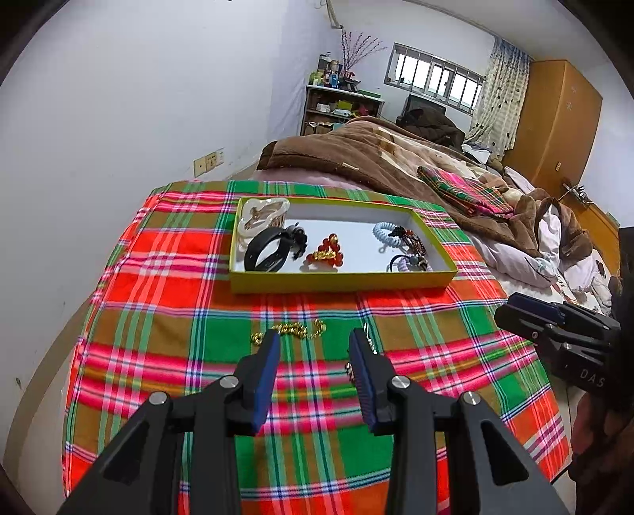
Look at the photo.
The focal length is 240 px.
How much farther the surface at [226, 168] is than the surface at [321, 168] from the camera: 76 centimeters.
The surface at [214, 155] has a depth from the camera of 112 centimeters.
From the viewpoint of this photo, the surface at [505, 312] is 13 centimeters away.
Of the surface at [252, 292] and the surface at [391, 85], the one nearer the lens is the surface at [252, 292].
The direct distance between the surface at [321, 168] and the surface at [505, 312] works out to 48 centimeters.
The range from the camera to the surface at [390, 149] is 82 centimeters.
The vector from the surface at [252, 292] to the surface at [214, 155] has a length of 118 centimeters.
